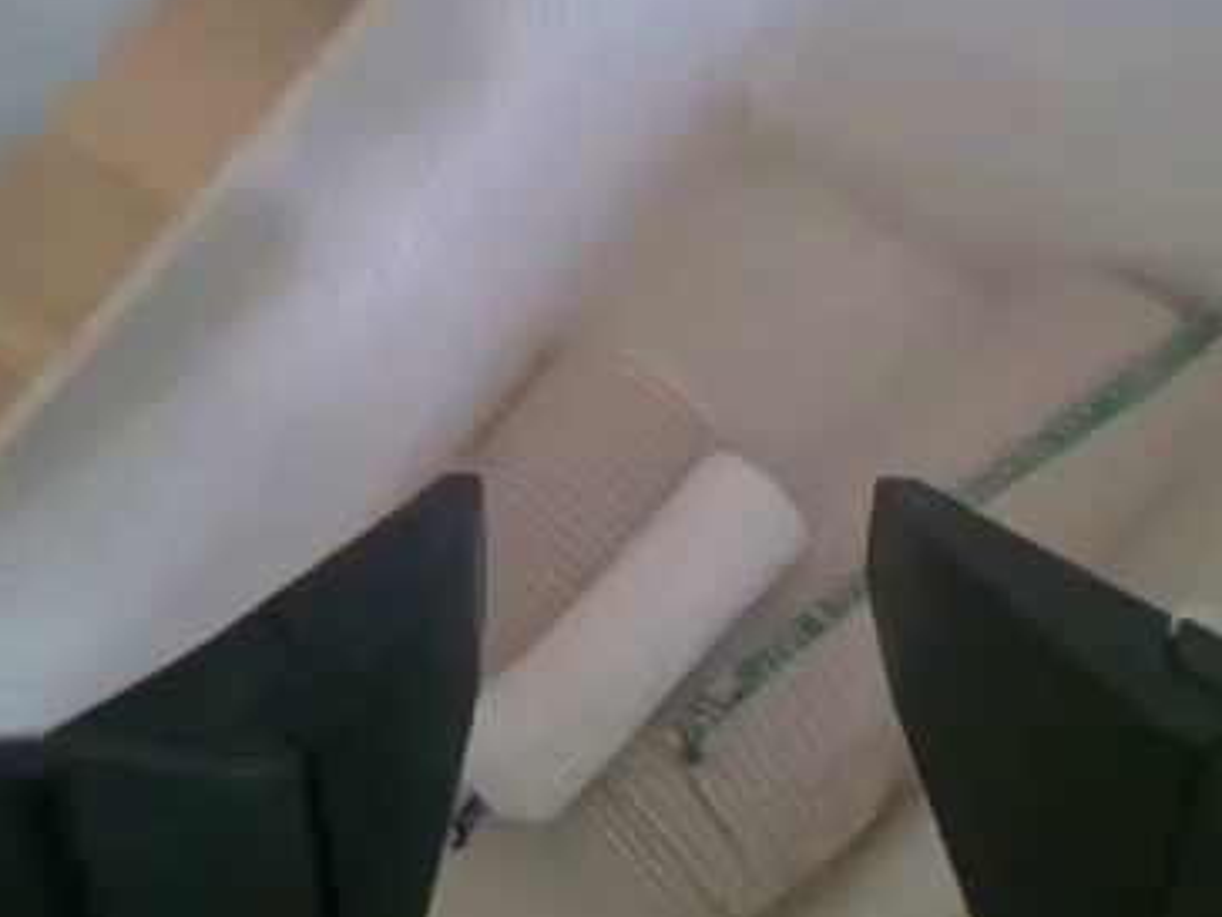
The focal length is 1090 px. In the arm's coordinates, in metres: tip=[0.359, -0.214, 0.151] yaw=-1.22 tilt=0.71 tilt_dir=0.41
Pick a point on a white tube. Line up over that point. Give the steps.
White tube: at (632, 623)
Where the gripper would land: (660, 652)
Error right in the image ~ -0.006 m
Error up in the image ~ 0.005 m
Image right, in the arm's axes = (cos(yaw), sin(yaw)) = (cos(-1.22), sin(-1.22)) = (0.344, -0.939)
Image up, in the arm's axes = (-sin(yaw), cos(yaw)) = (0.939, 0.344)
Move = error right * image right + error up * image up = -0.006 * (0.344, -0.939) + 0.005 * (0.939, 0.344) = (0.003, 0.007) m
Goal = tip + move = (0.359, -0.214) + (0.003, 0.007) = (0.362, -0.207) m
Length of the move = sqrt(0.003**2 + 0.007**2) = 0.008 m
Already lined up (within 0.02 m)? 0.008 < 0.02, so yes
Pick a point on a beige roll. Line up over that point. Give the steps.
Beige roll: at (616, 431)
Where the gripper would land: (660, 652)
Error right in the image ~ -0.008 m
Error up in the image ~ 0.048 m
Image right, in the arm's axes = (cos(yaw), sin(yaw)) = (cos(-1.22), sin(-1.22)) = (0.344, -0.939)
Image up, in the arm's axes = (-sin(yaw), cos(yaw)) = (0.939, 0.344)
Move = error right * image right + error up * image up = -0.008 * (0.344, -0.939) + 0.048 * (0.939, 0.344) = (0.042, 0.024) m
Goal = tip + move = (0.359, -0.214) + (0.042, 0.024) = (0.401, -0.190) m
Length of the move = sqrt(0.042**2 + 0.024**2) = 0.048 m
Already lined up (within 0.02 m)? 0.048 >= 0.02, so no
